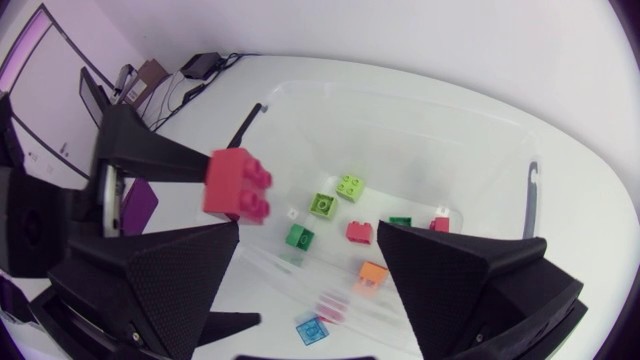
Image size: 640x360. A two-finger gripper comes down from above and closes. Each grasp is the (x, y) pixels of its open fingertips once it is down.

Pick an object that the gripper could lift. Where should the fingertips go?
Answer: [[359, 250], [364, 218]]

